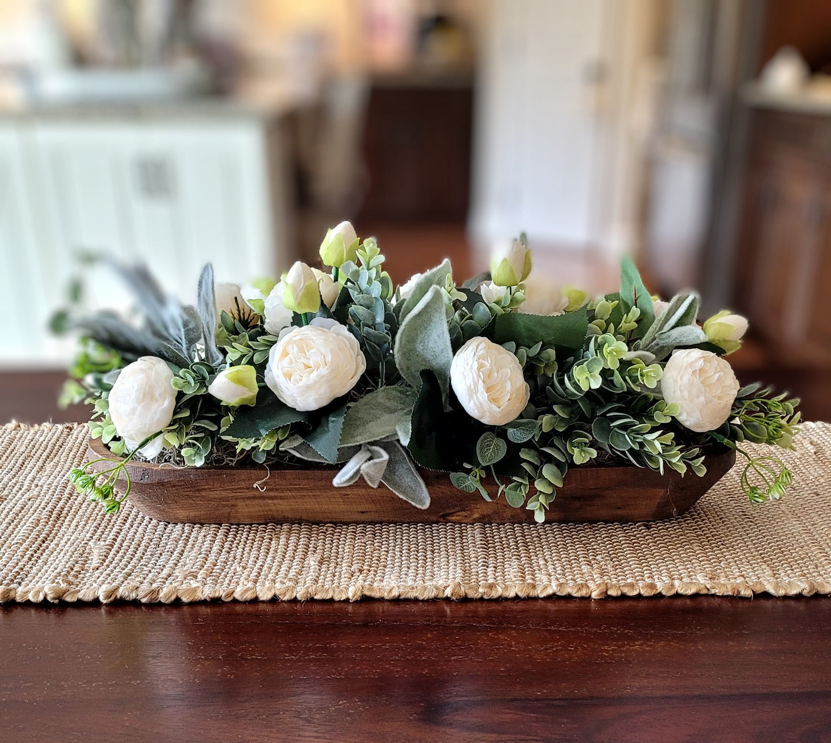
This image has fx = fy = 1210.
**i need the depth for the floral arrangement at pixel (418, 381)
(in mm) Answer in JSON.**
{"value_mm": 955}

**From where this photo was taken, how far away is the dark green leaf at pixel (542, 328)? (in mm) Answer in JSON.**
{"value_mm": 957}

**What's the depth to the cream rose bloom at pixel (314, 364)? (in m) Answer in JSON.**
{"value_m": 0.909}

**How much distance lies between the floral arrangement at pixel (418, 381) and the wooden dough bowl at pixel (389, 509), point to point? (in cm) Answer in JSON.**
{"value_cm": 12.1}

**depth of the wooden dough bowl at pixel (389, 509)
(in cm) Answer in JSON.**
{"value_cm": 100.7}

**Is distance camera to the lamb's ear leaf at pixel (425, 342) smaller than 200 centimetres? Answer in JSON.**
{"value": true}

